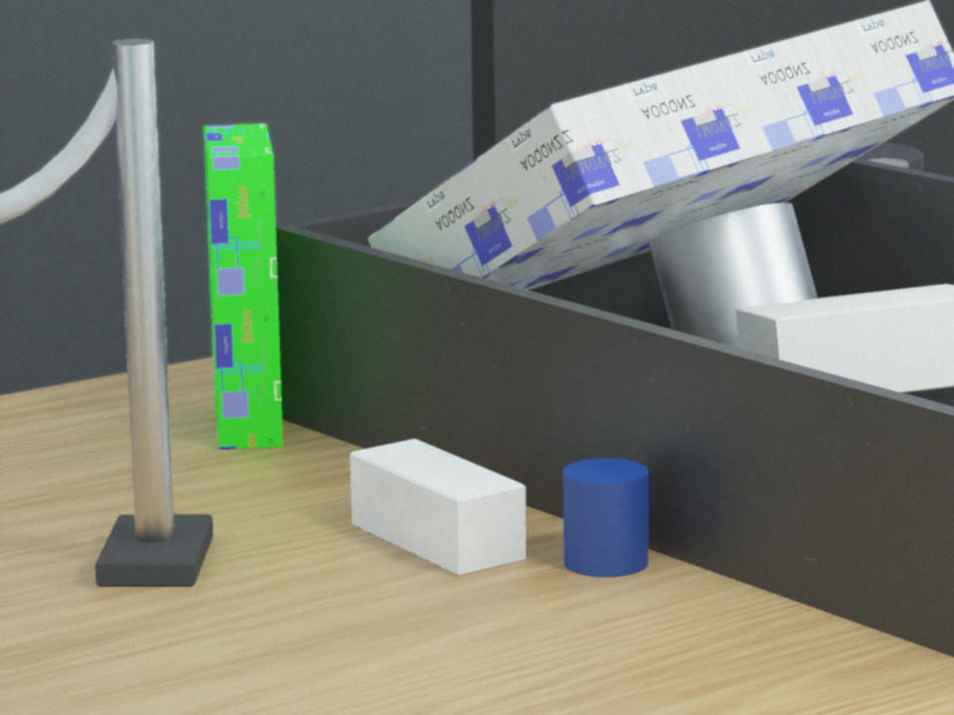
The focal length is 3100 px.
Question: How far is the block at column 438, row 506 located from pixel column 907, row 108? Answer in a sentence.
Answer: In the real scene, the block at column 438, row 506 and pixel column 907, row 108 are separated by 0.41 meters, point to point.

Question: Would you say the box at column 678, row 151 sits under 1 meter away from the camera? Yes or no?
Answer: No

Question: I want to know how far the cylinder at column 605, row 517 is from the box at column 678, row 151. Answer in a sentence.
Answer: The actual distance between the cylinder at column 605, row 517 and the box at column 678, row 151 is close to 0.23 meters.

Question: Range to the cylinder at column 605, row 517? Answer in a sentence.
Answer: The cylinder at column 605, row 517 is at a depth of 1.59 meters.

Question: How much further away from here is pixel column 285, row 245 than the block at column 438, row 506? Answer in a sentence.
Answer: Taking the block at column 438, row 506 as the reference, pixel column 285, row 245 is farther away by 0.24 meters.

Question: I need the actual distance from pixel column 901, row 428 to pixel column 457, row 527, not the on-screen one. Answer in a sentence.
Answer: The Euclidean distance from pixel column 901, row 428 to pixel column 457, row 527 measures 0.25 meters.

